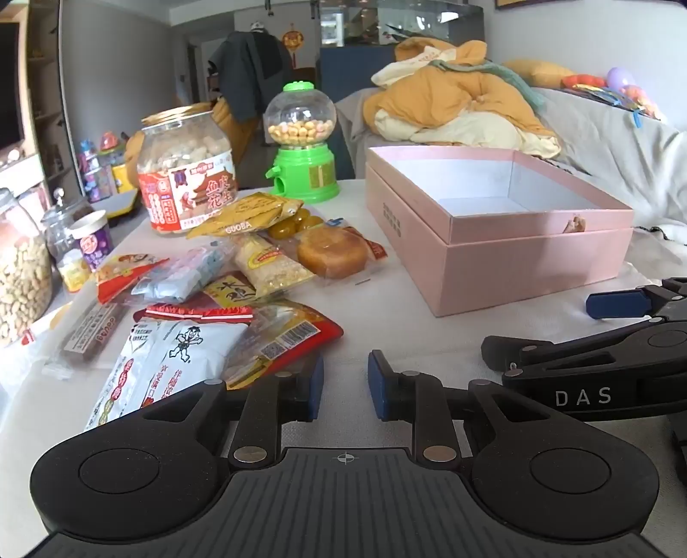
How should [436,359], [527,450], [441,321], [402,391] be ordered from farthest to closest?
[441,321], [436,359], [402,391], [527,450]

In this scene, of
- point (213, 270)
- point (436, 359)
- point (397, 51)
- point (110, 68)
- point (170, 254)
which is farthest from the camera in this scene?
point (110, 68)

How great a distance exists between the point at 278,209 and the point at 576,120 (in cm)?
110.5

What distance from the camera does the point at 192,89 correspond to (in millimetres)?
4356

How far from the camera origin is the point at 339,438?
0.434 ft

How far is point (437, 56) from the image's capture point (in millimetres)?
1068

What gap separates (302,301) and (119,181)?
3269 millimetres

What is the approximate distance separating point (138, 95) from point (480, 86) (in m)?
3.926

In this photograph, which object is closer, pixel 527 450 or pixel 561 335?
pixel 527 450

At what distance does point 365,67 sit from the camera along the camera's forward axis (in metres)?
1.380

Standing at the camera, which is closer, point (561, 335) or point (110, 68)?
point (561, 335)

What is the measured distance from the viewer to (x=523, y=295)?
0.667ft

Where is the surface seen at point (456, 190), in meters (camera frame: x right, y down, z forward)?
(0.137, -0.113, 0.369)

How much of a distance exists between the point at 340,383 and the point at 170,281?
0.439 feet

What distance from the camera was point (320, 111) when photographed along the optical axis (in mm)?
337

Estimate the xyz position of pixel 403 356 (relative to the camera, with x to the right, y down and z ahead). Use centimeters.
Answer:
(3.2, 4.1, 17.3)

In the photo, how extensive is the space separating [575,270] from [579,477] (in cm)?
21.1

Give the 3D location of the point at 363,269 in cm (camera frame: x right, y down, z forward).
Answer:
(1.3, -1.0, 24.4)

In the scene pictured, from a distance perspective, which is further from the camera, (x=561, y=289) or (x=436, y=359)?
(x=561, y=289)

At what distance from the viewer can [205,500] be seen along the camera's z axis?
4.5cm

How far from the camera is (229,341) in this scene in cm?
16.1

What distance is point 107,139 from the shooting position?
238.3 cm

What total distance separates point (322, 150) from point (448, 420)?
358 millimetres
